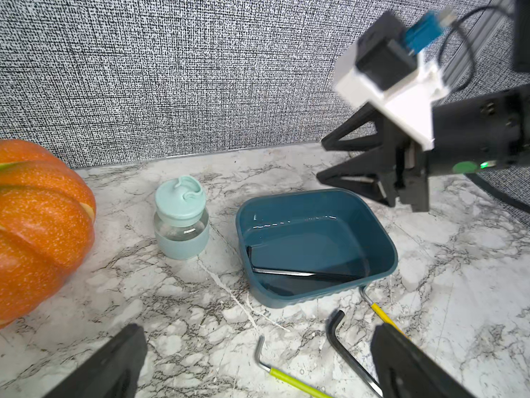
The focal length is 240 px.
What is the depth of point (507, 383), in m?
0.339
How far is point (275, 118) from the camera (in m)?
0.577
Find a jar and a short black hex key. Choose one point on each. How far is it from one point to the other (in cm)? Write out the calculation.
Jar: pixel (181, 216), depth ≈ 30.1 cm
Short black hex key: pixel (337, 315), depth ≈ 35.0 cm
Difference in the image plane ≈ 25.6 cm
Depth difference = 35.0 - 30.1 = 4.9 cm
Straight-line distance = sqrt(difference in the image plane^2 + depth difference^2) = sqrt(25.6^2 + 4.9^2) = 26.1 cm
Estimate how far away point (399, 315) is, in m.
0.373
